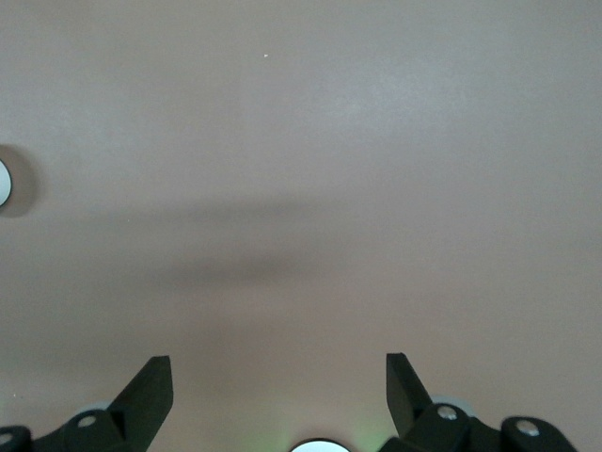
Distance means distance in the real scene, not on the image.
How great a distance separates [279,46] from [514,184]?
412mm

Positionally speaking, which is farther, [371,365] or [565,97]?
[371,365]

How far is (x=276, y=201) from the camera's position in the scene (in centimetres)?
58.7

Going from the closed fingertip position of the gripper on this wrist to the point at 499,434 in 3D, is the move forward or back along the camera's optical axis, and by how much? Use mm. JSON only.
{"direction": "back", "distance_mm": 64}

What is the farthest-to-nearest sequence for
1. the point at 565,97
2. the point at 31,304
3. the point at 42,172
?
the point at 31,304, the point at 42,172, the point at 565,97

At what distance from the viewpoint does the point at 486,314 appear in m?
0.606

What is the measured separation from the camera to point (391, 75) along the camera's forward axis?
534 mm

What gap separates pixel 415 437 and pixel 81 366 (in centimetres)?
77.2

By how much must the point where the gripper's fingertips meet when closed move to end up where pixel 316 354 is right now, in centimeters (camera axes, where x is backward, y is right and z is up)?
(-48.0, 3.4, -16.5)

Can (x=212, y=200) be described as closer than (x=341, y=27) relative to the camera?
No

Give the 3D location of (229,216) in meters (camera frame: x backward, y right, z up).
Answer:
(-0.598, -0.122, 0.019)

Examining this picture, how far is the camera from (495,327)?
2.000 feet

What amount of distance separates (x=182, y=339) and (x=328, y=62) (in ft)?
1.733

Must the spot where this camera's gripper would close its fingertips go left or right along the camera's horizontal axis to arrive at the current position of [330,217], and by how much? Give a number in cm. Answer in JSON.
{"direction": "right", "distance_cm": 5.4}

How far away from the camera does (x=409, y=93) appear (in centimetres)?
53.8

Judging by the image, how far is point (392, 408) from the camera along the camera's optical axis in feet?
0.449

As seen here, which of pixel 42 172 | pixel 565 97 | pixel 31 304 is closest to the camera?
pixel 565 97

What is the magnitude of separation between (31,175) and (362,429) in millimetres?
735

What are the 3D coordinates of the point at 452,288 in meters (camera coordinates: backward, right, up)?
(-0.600, 0.247, -0.101)

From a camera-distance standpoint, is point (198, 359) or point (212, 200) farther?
point (198, 359)

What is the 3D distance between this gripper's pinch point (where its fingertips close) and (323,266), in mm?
444

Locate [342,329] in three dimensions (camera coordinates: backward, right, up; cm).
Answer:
(-62.9, 6.8, -17.6)

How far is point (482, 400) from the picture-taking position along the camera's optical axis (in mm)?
641

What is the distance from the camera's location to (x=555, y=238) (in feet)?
1.871

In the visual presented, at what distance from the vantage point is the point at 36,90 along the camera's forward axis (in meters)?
0.574

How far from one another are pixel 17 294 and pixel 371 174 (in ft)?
2.184

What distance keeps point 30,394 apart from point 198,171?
564 mm
